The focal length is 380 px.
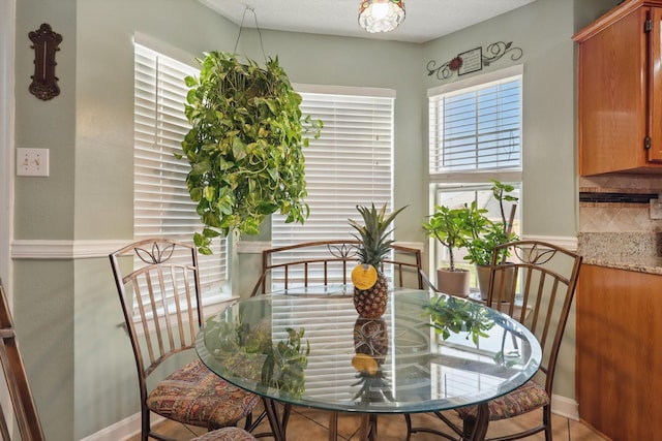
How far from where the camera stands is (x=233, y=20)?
267 cm

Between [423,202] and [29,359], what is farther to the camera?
[423,202]

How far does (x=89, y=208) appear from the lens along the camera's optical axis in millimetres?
1895

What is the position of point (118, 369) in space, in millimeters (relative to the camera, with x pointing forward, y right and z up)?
(2012, -1136, -796)

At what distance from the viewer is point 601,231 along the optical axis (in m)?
2.29

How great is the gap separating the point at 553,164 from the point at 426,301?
1.27m

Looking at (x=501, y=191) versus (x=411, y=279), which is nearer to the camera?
(x=501, y=191)

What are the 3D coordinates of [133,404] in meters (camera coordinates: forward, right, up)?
(2.08, -1.09, -1.02)

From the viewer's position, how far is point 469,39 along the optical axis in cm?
273

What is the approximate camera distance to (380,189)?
2934mm

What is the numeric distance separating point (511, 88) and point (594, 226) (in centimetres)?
105

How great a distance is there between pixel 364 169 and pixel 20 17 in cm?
215

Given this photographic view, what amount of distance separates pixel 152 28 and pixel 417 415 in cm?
276

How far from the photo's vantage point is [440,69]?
2.88m

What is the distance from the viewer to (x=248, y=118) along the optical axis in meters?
2.06

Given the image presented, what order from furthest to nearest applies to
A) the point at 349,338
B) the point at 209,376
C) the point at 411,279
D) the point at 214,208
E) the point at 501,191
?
the point at 411,279 → the point at 501,191 → the point at 214,208 → the point at 209,376 → the point at 349,338

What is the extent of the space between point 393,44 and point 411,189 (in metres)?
1.13

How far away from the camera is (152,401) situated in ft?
4.79

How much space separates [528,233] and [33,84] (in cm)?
290

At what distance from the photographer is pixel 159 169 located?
7.47 feet

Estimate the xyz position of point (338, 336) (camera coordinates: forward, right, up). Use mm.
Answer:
(1327, 27, -409)

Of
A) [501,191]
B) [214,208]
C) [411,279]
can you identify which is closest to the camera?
[214,208]

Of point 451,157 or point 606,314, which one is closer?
point 606,314
